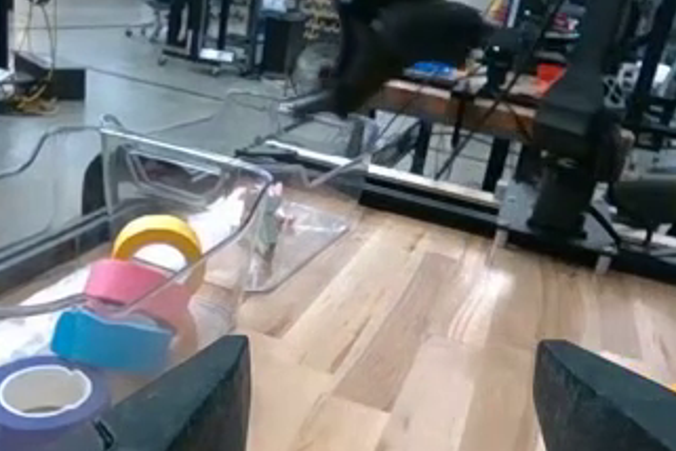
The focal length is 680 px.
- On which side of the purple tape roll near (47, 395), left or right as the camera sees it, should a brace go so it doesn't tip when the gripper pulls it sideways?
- Right.
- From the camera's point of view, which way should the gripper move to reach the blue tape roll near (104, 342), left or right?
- Left.
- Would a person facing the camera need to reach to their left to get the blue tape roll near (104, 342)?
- No.
